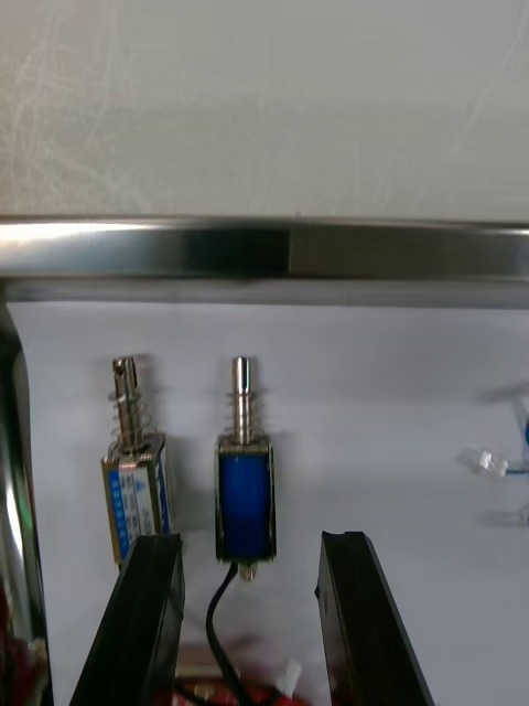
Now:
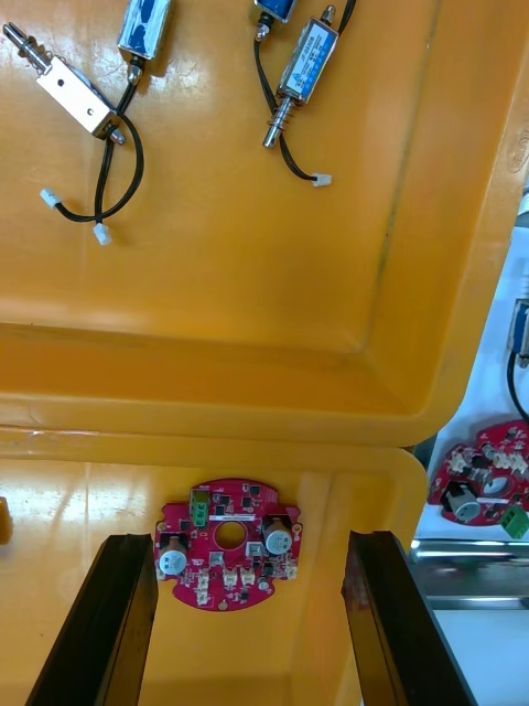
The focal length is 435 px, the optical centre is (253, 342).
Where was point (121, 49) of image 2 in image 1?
out of view
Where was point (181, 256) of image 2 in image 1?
out of view
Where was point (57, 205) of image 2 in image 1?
out of view
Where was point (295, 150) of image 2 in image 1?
out of view
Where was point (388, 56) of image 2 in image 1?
out of view
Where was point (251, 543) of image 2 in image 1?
out of view
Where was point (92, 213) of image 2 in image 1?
out of view
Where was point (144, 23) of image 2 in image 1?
out of view
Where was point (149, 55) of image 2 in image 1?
out of view
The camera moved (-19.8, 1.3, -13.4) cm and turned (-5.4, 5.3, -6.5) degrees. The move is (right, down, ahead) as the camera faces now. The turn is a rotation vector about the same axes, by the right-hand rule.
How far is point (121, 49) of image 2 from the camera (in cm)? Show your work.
In image 1: out of view, so can't triangulate
Depth ≈ 17.2 cm
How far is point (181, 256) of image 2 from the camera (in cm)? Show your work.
In image 1: out of view, so can't triangulate
Depth ≈ 21.7 cm
